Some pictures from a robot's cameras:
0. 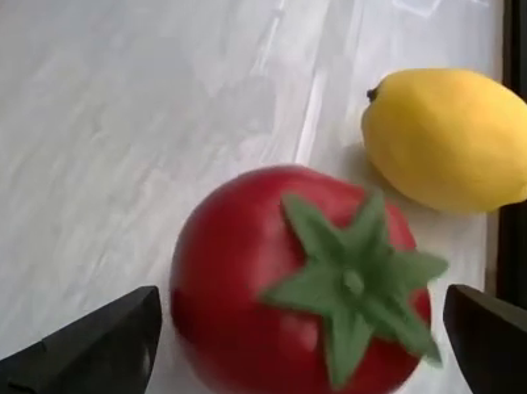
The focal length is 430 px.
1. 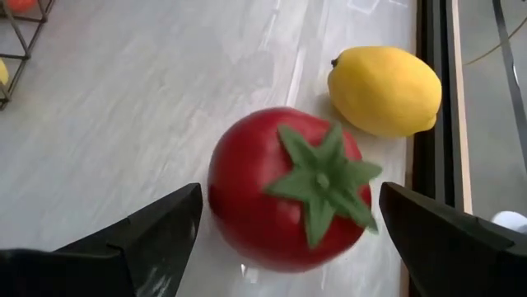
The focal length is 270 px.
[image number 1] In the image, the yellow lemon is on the right.
